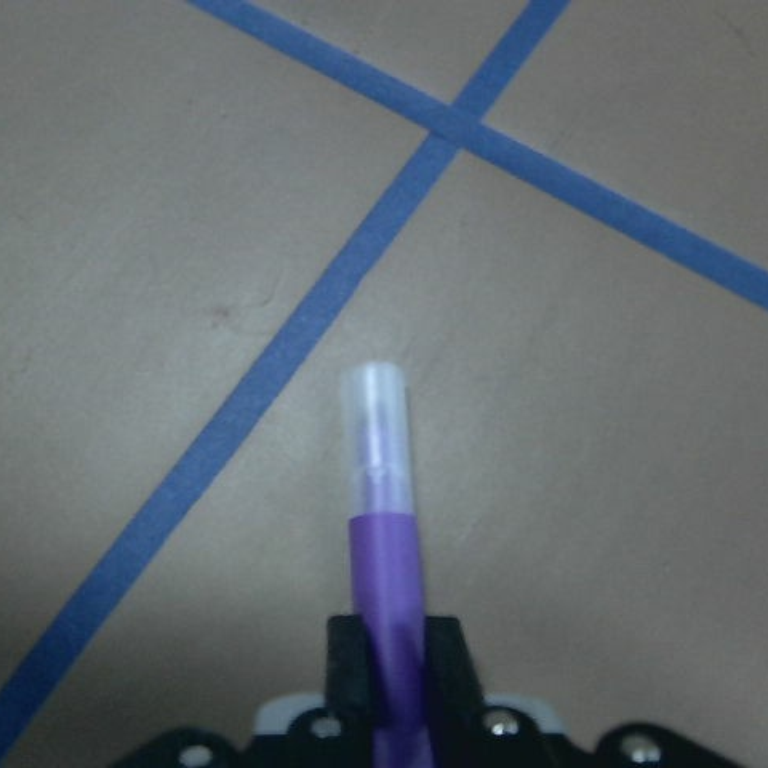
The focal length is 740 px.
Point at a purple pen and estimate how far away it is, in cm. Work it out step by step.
Location: (381, 527)
Edge pixels: (352, 568), (419, 564)
Size in pixels = √((419 - 352)² + (568 - 564)²) = 67 px
True size ≈ 1.5 cm
Distance from the camera = focal length × true size / size in pixels = 740 × 1.5 / 67 = 16.6 cm
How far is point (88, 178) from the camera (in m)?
0.210
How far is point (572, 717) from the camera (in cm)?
15.8
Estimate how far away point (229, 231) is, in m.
0.202
